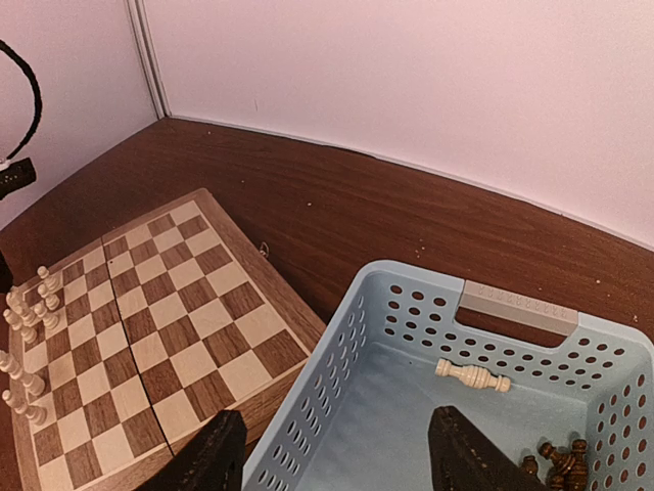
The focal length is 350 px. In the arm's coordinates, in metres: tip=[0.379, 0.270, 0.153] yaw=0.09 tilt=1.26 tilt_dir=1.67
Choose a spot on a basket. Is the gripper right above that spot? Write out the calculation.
Basket: at (348, 429)
Where the gripper would land: (350, 485)
Error right in the picture ≈ 0.000 m
Error up in the picture ≈ 0.045 m
Picture right, in the arm's axes = (cos(yaw), sin(yaw)) = (cos(0.09), sin(0.09)) = (0.996, 0.090)
Picture up, in the arm's axes = (-sin(yaw), cos(yaw)) = (-0.090, 0.996)
Move = error right · picture right + error up · picture up = 0.000 · (0.996, 0.090) + 0.045 · (-0.090, 0.996) = (-0.004, 0.045) m
Goal = tip + move = (0.379, 0.270) + (-0.004, 0.045) = (0.375, 0.315) m
Length of the move = √((-0.004)² + 0.045²) = 0.045 m
Lined up (within 0.02 m)? 0.045 ≥ 0.02, so no
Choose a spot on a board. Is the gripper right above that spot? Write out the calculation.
Board: at (180, 327)
Where the gripper would land: (350, 485)
Error right in the picture ≈ -0.132 m
Error up in the picture ≈ 0.116 m
Picture right, in the arm's axes = (cos(yaw), sin(yaw)) = (cos(0.09), sin(0.09)) = (0.996, 0.090)
Picture up, in the arm's axes = (-sin(yaw), cos(yaw)) = (-0.090, 0.996)
Move = error right · picture right + error up · picture up = -0.132 · (0.996, 0.090) + 0.116 · (-0.090, 0.996) = (-0.142, 0.104) m
Goal = tip + move = (0.379, 0.270) + (-0.142, 0.104) = (0.237, 0.374) m
Length of the move = √((-0.142)² + 0.104²) = 0.176 m
Lined up (within 0.02 m)? 0.176 ≥ 0.02, so no
